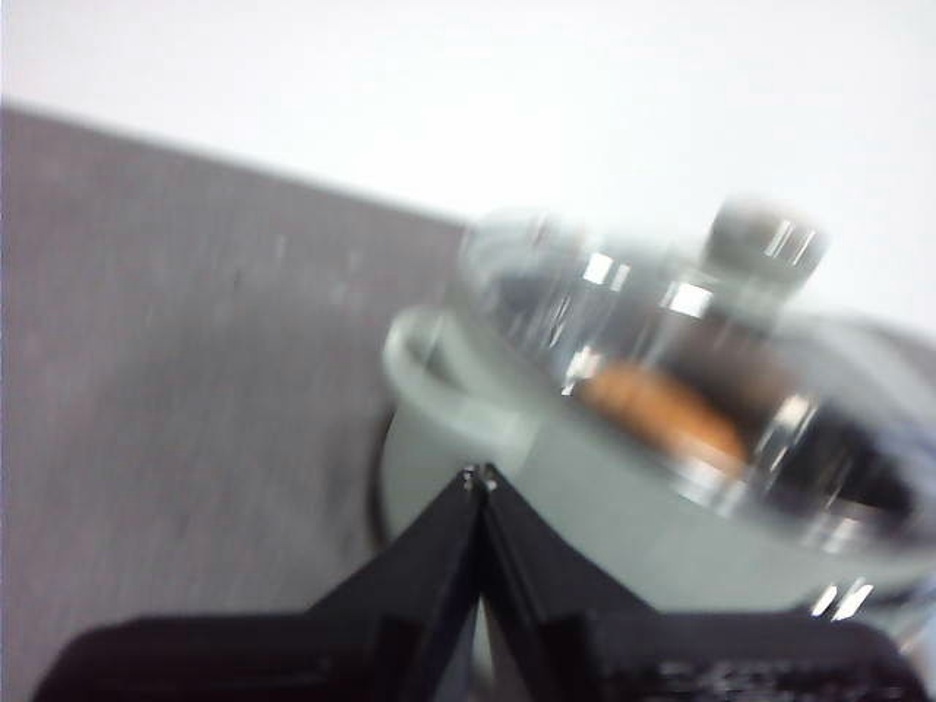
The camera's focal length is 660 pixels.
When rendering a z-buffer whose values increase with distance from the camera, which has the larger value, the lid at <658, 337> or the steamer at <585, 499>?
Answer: The lid.
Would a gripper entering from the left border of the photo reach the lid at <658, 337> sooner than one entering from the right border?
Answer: No.
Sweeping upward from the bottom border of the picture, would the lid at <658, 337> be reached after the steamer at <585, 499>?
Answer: Yes.
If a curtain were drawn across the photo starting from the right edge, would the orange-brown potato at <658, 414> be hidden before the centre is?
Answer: Yes.
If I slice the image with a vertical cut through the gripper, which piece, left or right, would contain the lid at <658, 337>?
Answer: Right.
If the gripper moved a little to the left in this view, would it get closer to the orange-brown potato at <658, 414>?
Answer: No.
